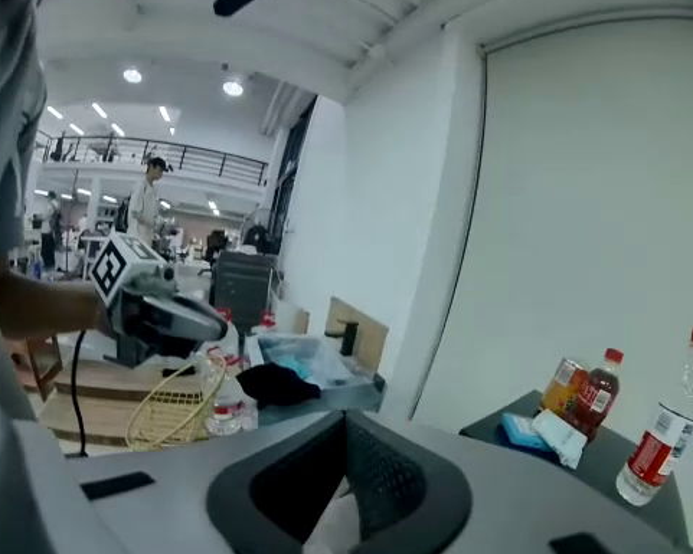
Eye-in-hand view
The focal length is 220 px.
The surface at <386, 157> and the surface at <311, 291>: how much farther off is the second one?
Approximately 0.57 m.

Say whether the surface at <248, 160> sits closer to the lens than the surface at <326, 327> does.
No.

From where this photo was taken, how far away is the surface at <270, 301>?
Approximately 1.91 m.

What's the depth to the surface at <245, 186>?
Approximately 5.08 m.

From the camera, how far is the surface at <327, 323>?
Approximately 1.36 m.

